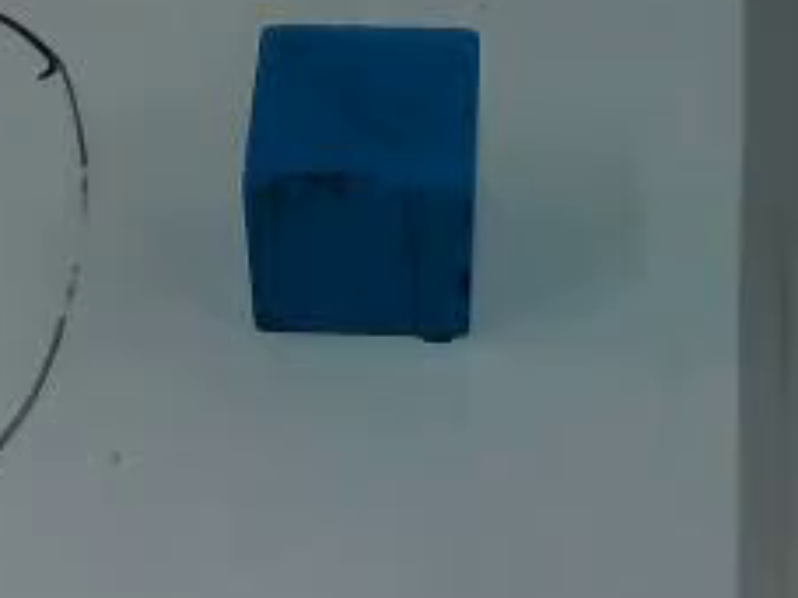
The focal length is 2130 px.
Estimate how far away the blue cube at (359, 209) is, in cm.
47.6
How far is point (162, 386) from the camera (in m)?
0.476
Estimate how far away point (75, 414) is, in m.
0.472
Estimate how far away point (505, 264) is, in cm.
49.9
